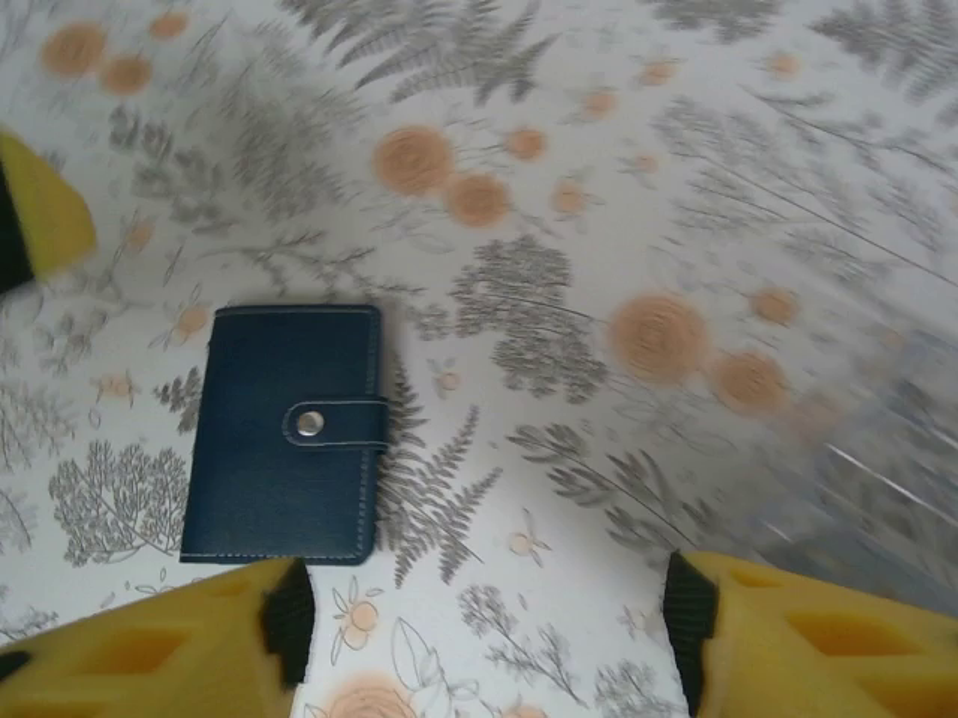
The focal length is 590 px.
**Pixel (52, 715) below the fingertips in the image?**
yes

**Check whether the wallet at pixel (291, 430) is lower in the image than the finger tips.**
no

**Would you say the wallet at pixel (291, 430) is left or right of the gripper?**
left

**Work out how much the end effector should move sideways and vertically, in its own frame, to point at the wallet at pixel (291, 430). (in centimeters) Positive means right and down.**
(-7.5, 5.0)

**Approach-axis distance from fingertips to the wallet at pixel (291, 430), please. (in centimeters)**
12.6

